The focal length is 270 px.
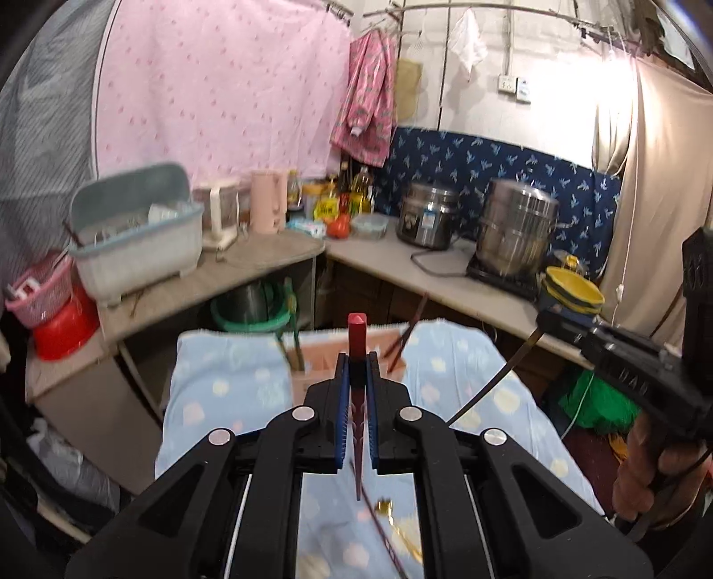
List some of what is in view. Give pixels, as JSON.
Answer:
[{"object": "red chopstick", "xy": [357, 339]}]

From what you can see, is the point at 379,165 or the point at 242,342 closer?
the point at 242,342

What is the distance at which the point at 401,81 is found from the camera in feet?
3.85

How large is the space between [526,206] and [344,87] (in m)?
1.07

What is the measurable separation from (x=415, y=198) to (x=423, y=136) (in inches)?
16.42

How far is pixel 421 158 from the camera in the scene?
4.032ft

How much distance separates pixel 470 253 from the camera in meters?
1.16

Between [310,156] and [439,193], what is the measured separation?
0.68m

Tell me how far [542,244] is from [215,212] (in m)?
1.10

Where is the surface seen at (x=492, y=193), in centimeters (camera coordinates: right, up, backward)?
(46.0, 32.6, -81.1)

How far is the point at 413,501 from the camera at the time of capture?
31.0cm

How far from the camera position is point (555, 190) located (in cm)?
90.5

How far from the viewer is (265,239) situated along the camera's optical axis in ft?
3.15

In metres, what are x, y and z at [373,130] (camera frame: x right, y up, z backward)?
(0.083, 0.798, -1.218)

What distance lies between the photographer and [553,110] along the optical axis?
82.5 cm

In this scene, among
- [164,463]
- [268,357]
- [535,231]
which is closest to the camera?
[164,463]

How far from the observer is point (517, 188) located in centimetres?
72.1

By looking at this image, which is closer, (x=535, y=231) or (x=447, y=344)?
(x=447, y=344)
